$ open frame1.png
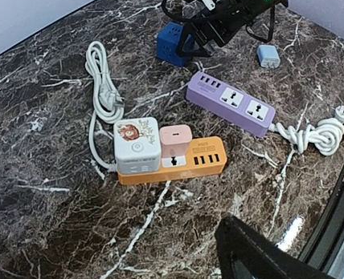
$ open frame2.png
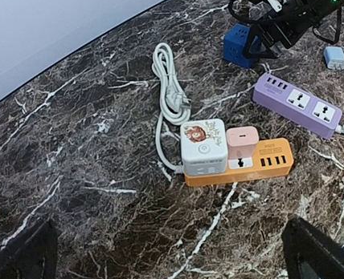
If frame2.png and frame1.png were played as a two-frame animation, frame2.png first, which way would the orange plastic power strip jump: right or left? left
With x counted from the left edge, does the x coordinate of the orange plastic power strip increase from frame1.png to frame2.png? yes
